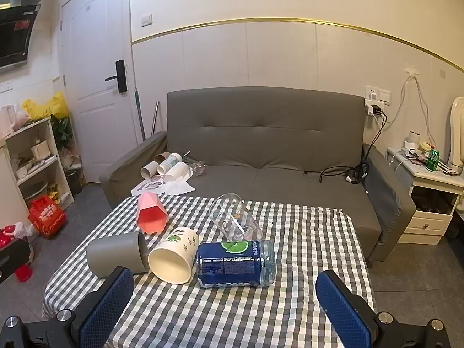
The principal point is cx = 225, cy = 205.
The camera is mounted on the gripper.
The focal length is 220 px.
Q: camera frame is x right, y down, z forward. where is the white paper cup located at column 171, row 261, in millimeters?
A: (-85, 88, 332)
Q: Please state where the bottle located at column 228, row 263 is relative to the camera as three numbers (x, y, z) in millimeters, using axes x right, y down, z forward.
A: (5, 78, 294)
